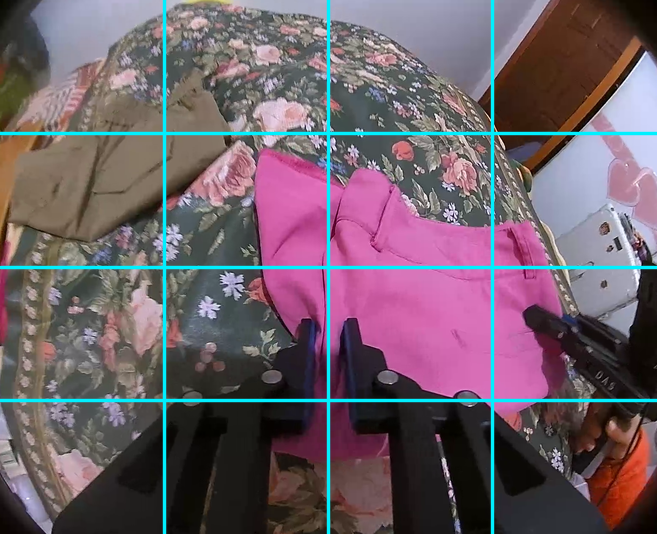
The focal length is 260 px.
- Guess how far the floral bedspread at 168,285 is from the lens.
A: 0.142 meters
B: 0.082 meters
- A
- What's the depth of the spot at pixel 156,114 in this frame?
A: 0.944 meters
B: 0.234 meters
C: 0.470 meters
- B
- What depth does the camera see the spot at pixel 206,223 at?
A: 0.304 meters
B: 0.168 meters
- B
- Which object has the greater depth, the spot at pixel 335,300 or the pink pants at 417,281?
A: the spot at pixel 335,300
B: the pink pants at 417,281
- B
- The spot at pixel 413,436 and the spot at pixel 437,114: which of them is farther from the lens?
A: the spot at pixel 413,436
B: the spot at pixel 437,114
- B
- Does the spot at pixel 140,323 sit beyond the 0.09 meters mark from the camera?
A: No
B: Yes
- B
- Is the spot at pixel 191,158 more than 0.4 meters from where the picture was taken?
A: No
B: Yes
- A
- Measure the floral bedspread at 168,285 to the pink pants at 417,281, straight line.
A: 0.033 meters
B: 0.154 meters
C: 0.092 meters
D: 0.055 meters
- B
